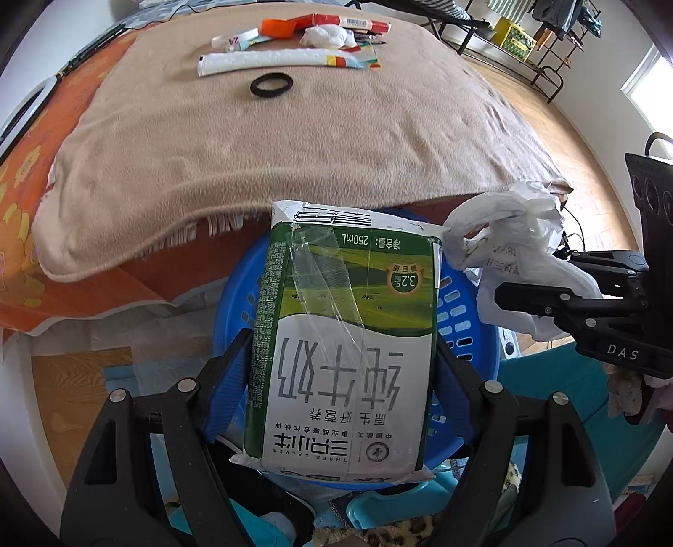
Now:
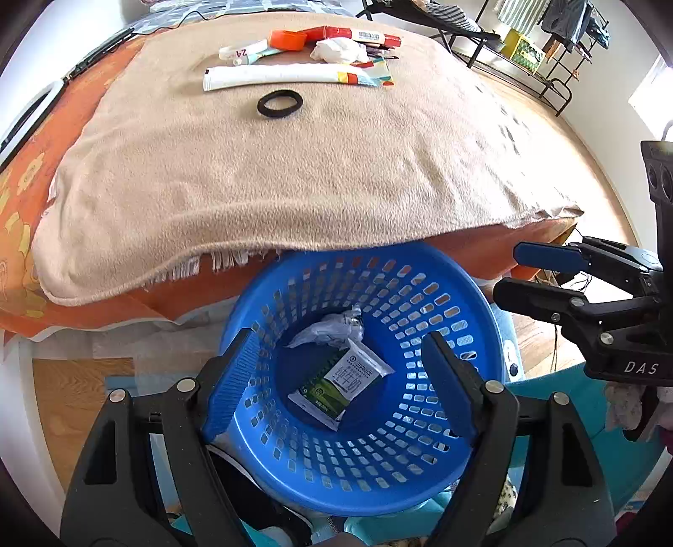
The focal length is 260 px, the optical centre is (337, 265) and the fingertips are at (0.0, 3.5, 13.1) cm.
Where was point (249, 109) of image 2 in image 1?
[242, 91]
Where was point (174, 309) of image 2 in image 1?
[171, 289]
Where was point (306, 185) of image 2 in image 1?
[298, 156]
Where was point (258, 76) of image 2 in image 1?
[250, 61]
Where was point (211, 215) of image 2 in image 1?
[208, 183]
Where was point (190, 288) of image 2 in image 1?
[186, 264]
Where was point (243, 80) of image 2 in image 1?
[236, 65]
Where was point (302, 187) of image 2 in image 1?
[294, 157]
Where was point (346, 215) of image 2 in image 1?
[335, 181]
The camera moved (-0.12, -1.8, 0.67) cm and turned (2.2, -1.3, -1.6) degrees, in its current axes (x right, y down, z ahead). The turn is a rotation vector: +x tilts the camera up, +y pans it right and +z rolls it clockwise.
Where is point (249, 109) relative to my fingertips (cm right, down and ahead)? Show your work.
Match in image 1: (242, 91)
Lens distortion: too large to triangulate
Estimated depth ≈ 18.4 cm
Right of the camera ≈ -7.6 cm
Down from the camera ≈ -13.4 cm
Offset = (right, down, depth) − fingertips = (-7.6, -13.4, 18.4) − (0.0, 3.5, 13.1) = (-7.6, -16.9, 5.3) cm
Between the fingers? no
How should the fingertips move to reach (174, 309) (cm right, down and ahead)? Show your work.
Match in image 1: (171, 289)
Lens distortion: too large to triangulate
Estimated depth ≈ 23.6 cm
Right of the camera ≈ -17.4 cm
Down from the camera ≈ 4.7 cm
Offset = (right, down, depth) − fingertips = (-17.4, 4.7, 23.6) − (0.0, 3.5, 13.1) = (-17.4, 1.2, 10.5) cm
Between the fingers? no
